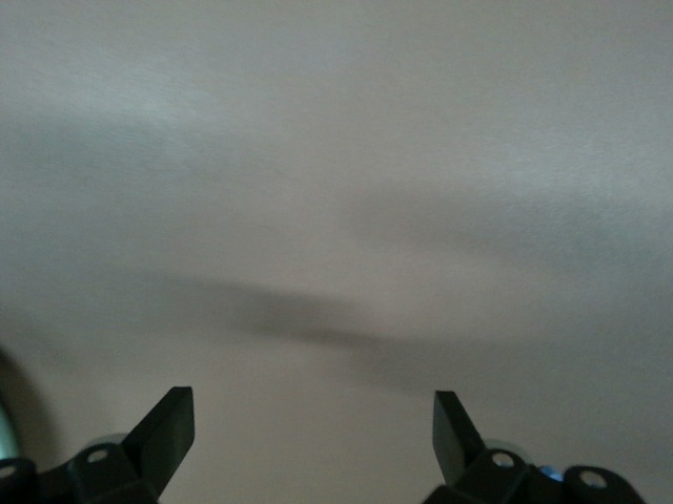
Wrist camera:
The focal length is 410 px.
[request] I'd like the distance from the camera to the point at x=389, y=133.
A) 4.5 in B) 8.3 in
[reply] B
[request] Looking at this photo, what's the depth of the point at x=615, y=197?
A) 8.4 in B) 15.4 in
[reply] A
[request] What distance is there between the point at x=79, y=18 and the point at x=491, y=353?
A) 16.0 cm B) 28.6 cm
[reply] B
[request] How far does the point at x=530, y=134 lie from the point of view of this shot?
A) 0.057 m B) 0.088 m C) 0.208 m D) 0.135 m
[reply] C
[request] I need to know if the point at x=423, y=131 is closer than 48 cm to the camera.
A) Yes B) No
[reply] A
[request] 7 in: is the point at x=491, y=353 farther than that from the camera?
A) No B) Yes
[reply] B
